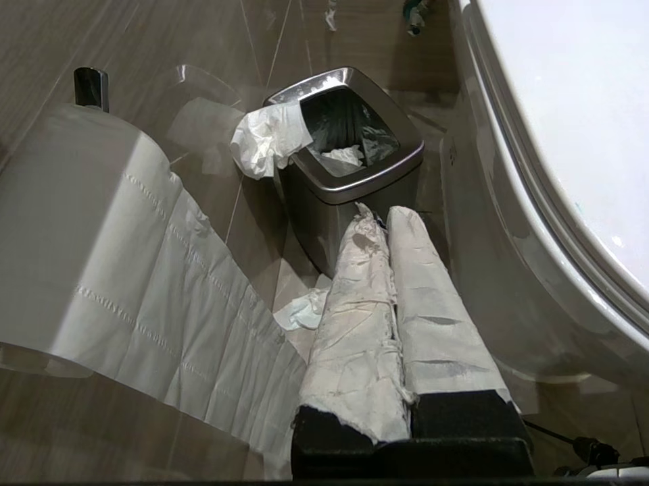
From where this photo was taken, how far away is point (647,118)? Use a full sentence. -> From the lens, point (647,118) is about 38.1 centimetres away.
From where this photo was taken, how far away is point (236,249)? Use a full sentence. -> From the lens, point (236,249) is about 59.5 centimetres away.
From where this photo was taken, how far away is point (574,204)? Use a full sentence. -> From the lens, point (574,204) is about 34.3 centimetres away.
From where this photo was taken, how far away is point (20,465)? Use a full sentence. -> From the lens, point (20,465) is about 24.9 centimetres away.
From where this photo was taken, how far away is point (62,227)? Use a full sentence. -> From the lens, point (62,227) is about 16.7 centimetres away.
